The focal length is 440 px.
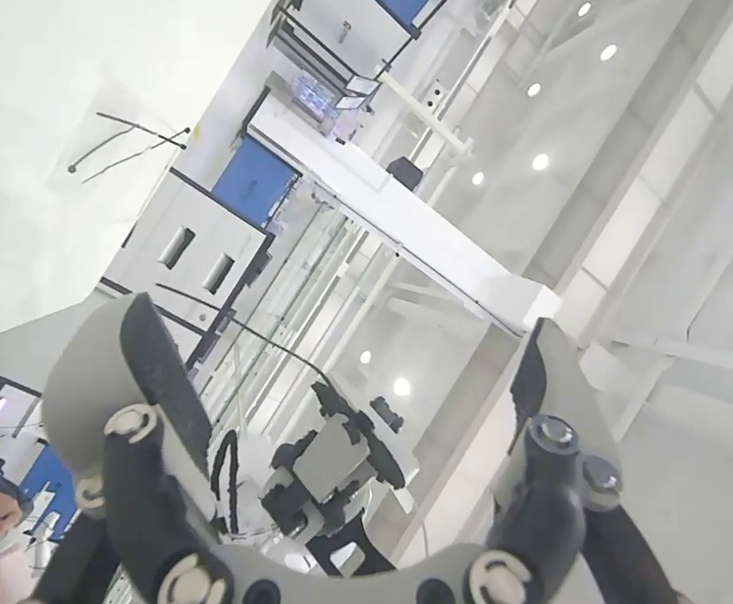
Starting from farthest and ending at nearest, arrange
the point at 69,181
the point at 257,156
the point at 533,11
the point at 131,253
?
the point at 533,11 > the point at 257,156 > the point at 131,253 > the point at 69,181

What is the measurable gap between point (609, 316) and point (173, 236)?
558.1 centimetres

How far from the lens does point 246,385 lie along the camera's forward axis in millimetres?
6852

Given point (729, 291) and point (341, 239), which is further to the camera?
point (341, 239)

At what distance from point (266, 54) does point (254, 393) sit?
4.932 m

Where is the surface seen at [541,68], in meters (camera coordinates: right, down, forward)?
(2.675, -3.585, 6.448)

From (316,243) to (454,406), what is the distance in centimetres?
336.4

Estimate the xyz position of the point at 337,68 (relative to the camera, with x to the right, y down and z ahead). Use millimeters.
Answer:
(-248, -1987, 3512)

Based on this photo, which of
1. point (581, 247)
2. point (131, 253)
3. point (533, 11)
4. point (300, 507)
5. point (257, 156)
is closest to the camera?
point (300, 507)

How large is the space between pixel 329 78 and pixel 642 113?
416.6 centimetres

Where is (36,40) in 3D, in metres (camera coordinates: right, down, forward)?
(-0.168, -0.133, 0.204)

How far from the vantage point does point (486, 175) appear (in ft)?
21.614

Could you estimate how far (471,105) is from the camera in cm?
643.4

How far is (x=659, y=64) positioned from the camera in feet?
17.290

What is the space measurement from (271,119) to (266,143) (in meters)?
0.245

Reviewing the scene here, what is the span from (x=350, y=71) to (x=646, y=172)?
12.439 feet

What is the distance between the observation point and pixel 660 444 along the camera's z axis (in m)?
4.519

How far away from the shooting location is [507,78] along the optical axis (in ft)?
21.168

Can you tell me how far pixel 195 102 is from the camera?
53.7cm

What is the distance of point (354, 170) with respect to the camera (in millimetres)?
4352

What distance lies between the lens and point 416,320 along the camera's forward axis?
6.360m

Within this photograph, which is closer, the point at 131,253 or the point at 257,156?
the point at 131,253

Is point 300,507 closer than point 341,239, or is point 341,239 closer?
point 300,507
